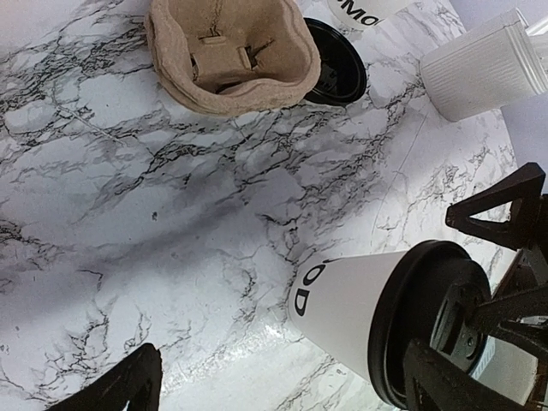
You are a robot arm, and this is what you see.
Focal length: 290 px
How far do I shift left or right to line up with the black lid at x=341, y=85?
right 5.5cm
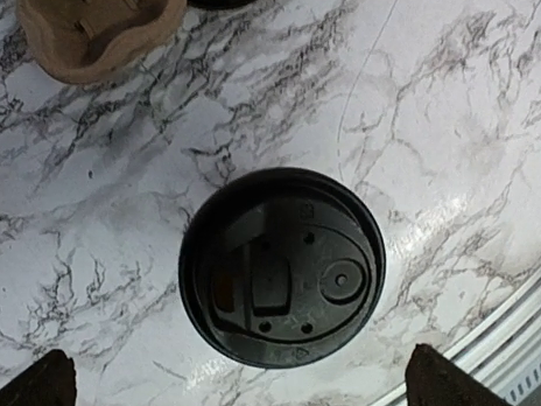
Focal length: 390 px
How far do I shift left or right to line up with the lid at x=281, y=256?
right 1.6cm
